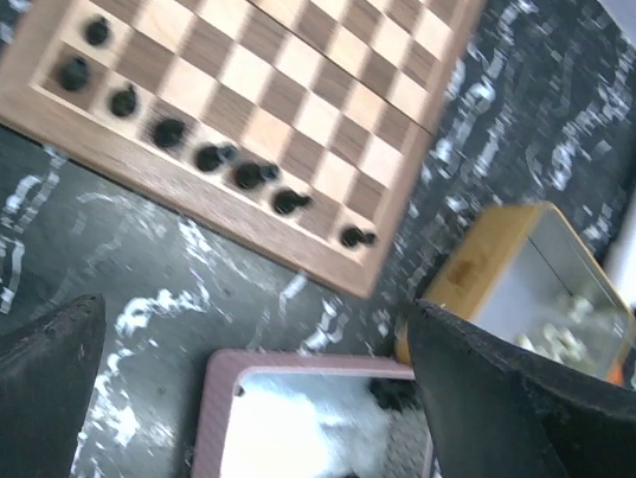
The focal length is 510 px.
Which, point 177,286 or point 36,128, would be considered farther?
point 177,286

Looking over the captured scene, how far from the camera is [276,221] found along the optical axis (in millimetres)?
356

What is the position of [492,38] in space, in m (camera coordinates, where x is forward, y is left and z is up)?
(0.493, -0.159, 0.185)

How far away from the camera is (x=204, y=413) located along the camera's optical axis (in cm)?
34.9

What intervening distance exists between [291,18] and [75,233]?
20.6cm

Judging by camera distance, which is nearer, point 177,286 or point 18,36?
point 18,36

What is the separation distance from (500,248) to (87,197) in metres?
0.324

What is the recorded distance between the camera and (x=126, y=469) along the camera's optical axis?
13.02 inches

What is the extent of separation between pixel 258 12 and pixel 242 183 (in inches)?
4.56

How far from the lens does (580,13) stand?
0.557 meters

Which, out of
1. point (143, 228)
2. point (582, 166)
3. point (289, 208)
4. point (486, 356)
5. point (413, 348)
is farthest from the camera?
point (582, 166)

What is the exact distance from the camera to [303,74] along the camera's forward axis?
0.362m

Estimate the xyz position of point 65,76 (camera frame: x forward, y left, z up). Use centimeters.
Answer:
(27.9, 14.4, 9.3)

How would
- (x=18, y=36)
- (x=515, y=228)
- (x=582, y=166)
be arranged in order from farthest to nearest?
(x=582, y=166) > (x=515, y=228) > (x=18, y=36)

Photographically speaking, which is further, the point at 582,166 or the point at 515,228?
the point at 582,166

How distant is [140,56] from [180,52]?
2.6 centimetres

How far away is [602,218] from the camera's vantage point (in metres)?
0.588

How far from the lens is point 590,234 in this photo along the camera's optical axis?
1.901ft

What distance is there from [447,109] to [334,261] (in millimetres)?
186

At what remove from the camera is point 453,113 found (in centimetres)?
47.1

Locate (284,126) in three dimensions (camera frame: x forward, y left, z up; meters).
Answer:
(0.356, 0.024, 0.078)

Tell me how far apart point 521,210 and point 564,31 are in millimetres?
217

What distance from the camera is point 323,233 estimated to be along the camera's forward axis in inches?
14.81
